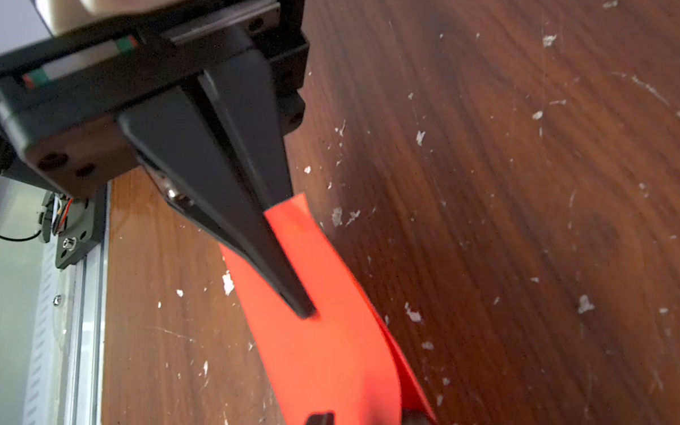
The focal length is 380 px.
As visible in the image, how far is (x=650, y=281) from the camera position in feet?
0.391

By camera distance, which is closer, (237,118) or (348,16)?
(237,118)

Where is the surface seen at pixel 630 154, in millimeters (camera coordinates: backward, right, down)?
(-132, 102, -19)

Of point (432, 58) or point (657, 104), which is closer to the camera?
point (657, 104)

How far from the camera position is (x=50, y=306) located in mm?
370

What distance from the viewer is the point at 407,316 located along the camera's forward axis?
0.532ft

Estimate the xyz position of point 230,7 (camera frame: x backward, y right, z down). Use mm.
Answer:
(-132, -37, -65)

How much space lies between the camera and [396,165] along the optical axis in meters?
0.187

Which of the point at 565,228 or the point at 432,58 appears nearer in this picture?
the point at 565,228

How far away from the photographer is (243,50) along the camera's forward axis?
4.90 inches

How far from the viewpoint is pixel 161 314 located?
0.264 meters

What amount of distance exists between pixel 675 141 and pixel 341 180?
0.137 metres

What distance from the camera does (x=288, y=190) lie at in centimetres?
12.4

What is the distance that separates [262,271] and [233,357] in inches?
4.56

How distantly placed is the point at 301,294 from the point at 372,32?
164mm

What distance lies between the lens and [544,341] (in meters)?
0.131

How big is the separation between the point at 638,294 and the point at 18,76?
19.6 centimetres

